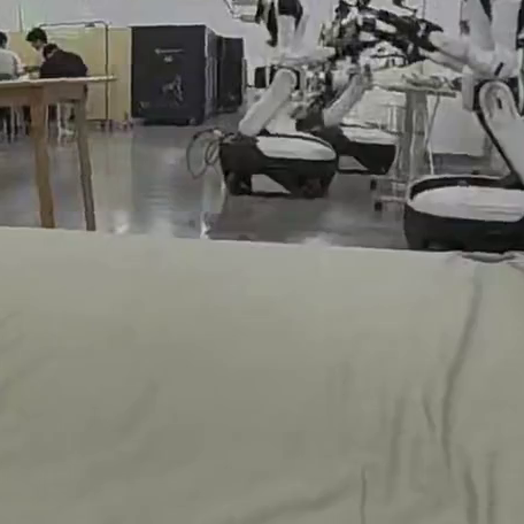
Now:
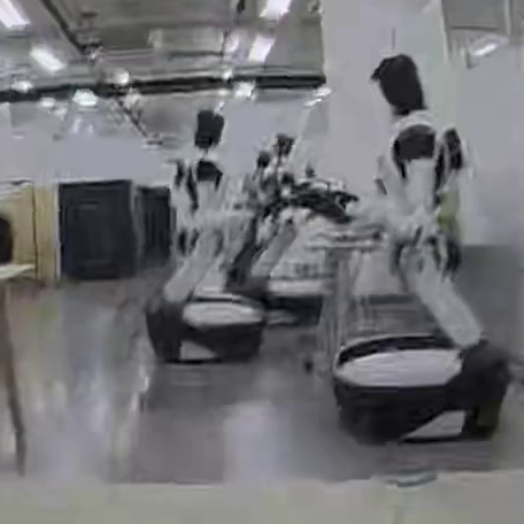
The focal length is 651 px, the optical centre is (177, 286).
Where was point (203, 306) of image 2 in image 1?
[277, 140]
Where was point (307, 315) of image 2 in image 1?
[378, 163]
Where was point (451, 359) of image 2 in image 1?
[521, 199]
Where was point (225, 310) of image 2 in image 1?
[298, 146]
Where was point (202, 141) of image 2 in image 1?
out of view
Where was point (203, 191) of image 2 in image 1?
[283, 26]
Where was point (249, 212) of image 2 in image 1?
[328, 51]
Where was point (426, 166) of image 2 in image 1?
[511, 5]
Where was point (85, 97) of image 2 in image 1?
out of view
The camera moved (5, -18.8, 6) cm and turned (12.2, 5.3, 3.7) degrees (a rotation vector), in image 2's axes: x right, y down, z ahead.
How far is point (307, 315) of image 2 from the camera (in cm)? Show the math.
In image 1: (378, 163)
Lens distortion: too large to triangulate
Estimated depth ≈ 495.4 cm
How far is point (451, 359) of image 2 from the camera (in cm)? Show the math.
In image 1: (521, 199)
Lens distortion: too large to triangulate
Estimated depth ≈ 241.1 cm
